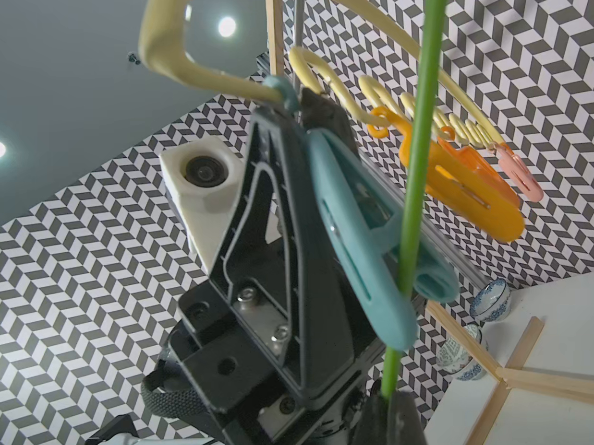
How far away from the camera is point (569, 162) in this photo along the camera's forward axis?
0.445 meters

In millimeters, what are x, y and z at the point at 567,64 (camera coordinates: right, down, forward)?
(371, -206, 374)

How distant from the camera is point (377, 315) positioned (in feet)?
0.256

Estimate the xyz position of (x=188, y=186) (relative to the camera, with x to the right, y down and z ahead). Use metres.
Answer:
(-0.050, -0.016, 0.174)

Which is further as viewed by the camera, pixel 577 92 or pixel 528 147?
pixel 528 147

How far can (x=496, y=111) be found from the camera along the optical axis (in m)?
0.501

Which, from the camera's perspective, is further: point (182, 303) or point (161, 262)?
point (161, 262)

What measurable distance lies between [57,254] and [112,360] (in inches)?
10.59

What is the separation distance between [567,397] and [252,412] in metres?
0.484

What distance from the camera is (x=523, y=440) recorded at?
394mm

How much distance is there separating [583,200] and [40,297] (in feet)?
3.784

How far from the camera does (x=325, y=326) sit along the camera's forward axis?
0.348 feet

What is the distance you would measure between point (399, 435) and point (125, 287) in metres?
0.965

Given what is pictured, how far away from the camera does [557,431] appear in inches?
14.09

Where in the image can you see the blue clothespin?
(353,229)

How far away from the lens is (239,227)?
4.99 inches

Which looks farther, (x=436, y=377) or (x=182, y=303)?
(x=436, y=377)

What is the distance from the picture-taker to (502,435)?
435 millimetres
